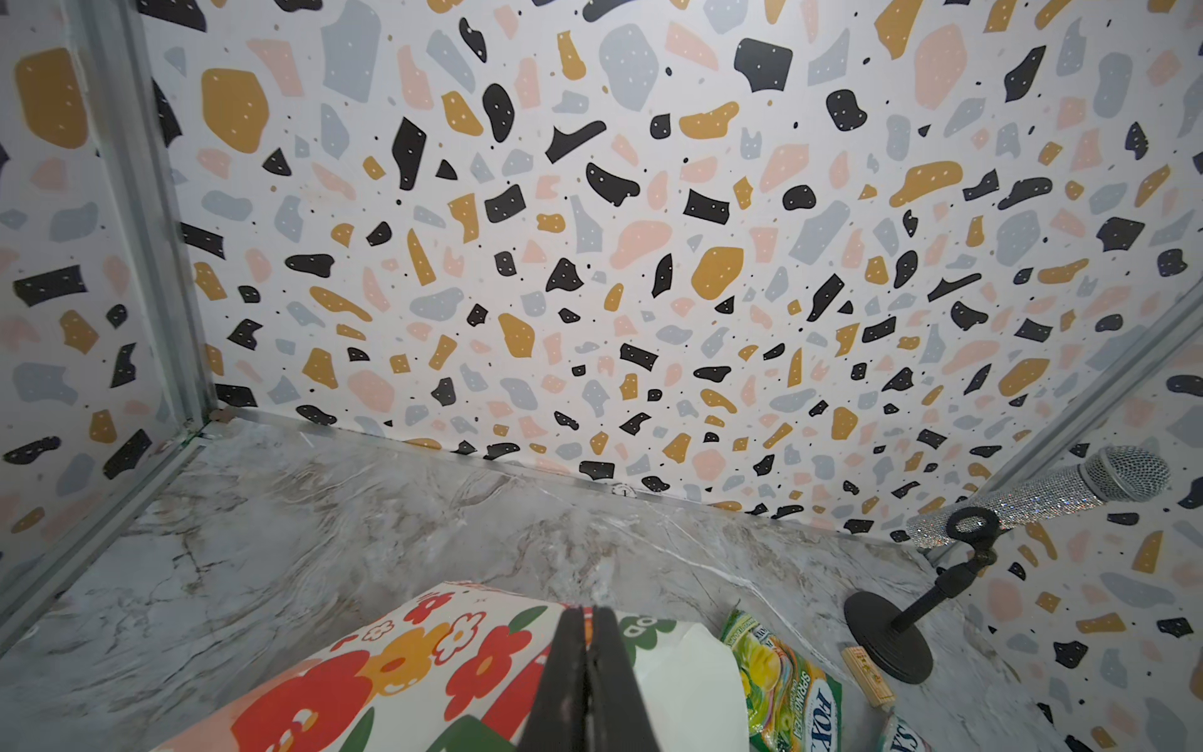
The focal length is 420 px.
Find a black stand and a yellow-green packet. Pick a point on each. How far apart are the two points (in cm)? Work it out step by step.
Black stand: at (883, 628), depth ≈ 57.4 cm
Yellow-green packet: at (791, 695), depth ≈ 44.1 cm
Gap across the image ≈ 18.9 cm
Depth gap = 57.4 − 44.1 = 13.3 cm
Distance = √(gap across the image² + depth gap²) = √(18.9² + 13.3²) = 23.1 cm
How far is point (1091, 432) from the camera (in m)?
0.627
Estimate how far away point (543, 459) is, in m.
0.641
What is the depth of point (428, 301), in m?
0.495
